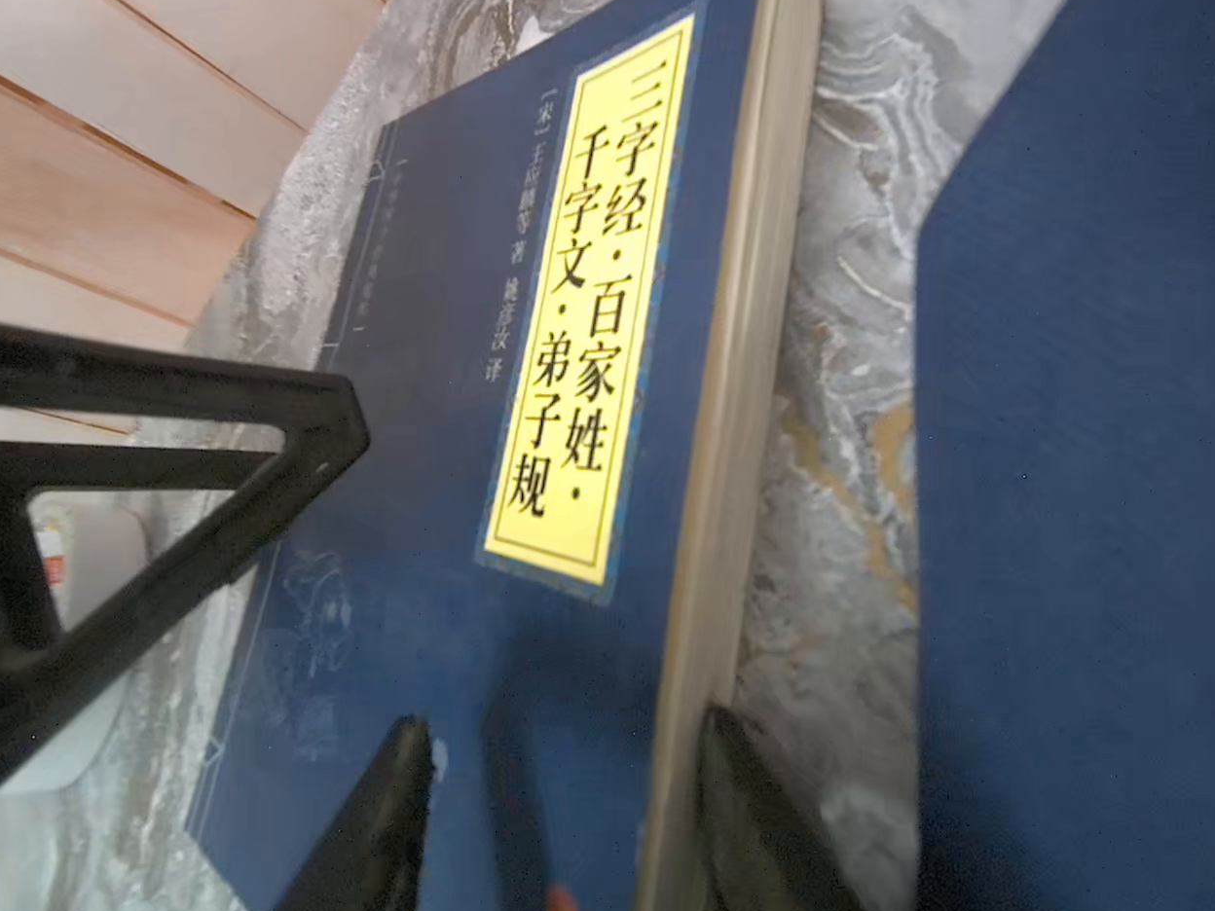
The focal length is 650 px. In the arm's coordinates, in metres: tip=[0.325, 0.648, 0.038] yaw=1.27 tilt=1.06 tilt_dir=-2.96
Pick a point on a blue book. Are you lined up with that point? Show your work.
Blue book: pixel (502, 587)
Spot straight below the gripper: (551, 746)
Error right in the picture: about -0.011 m
Error up in the picture: about 0.022 m
Picture right, in the arm's axes = (cos(yaw), sin(yaw)) = (cos(1.27), sin(1.27)) = (0.296, 0.955)
Picture up, in the arm's axes = (-sin(yaw), cos(yaw)) = (-0.955, 0.296)
Move = error right * picture right + error up * picture up = -0.011 * (0.296, 0.955) + 0.022 * (-0.955, 0.296) = (-0.024, -0.004) m
New position = tip + move = (0.325, 0.648) + (-0.024, -0.004) = (0.301, 0.644) m
Distance to move = sqrt((-0.024)^2 + (-0.004)^2) = 0.024 m
Lined up (within 0.02 m)? 0.024 >= 0.02, so no
